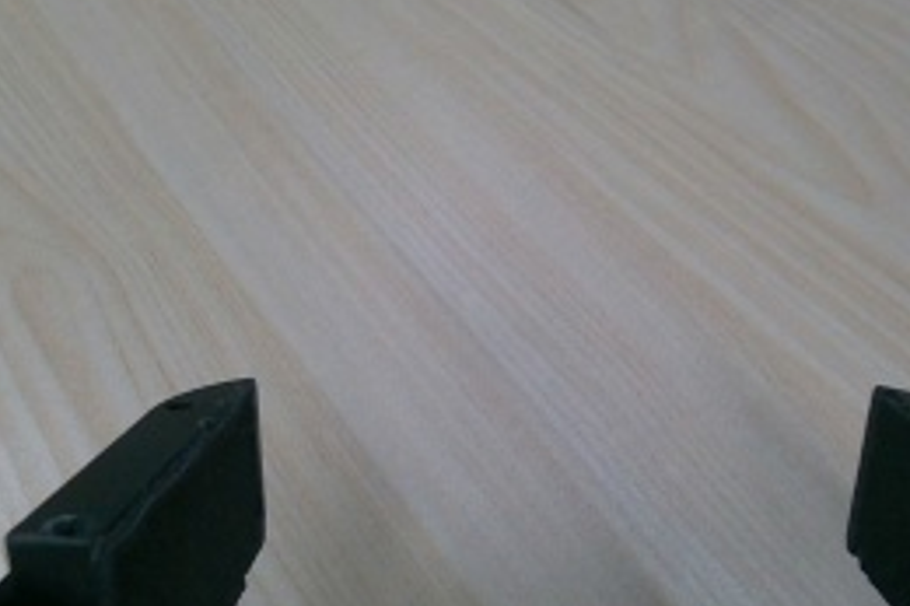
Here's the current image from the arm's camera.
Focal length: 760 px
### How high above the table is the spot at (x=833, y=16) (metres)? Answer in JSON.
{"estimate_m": 0.000}

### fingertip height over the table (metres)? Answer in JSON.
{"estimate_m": 0.034}

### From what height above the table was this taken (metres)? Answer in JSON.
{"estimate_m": 0.135}

